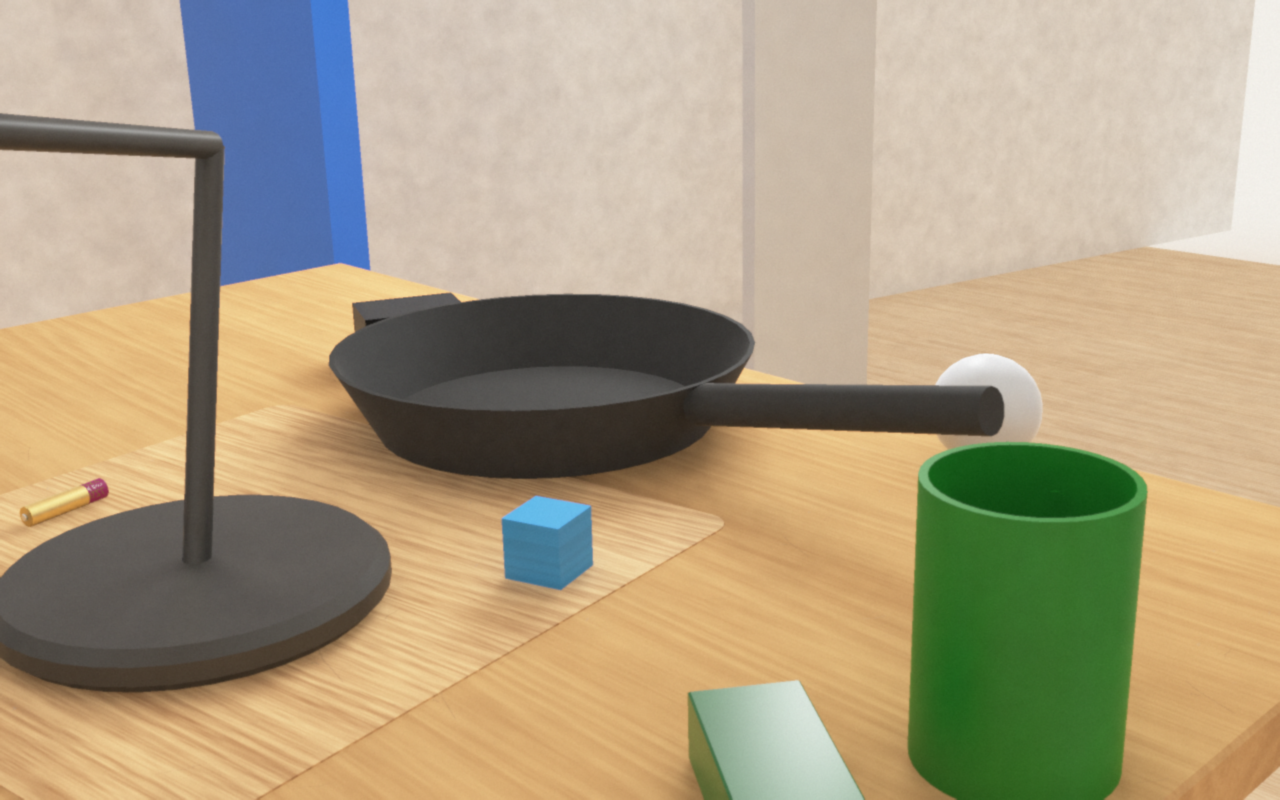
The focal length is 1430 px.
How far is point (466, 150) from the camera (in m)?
3.66
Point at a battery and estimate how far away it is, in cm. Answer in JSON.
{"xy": [63, 502], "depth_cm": 69.7}
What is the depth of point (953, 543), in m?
0.43
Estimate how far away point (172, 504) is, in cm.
66.2
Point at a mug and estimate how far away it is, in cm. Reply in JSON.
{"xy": [1023, 620], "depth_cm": 42.6}
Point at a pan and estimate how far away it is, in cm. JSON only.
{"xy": [598, 369], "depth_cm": 90.3}
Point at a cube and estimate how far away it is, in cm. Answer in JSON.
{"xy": [547, 542], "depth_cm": 60.3}
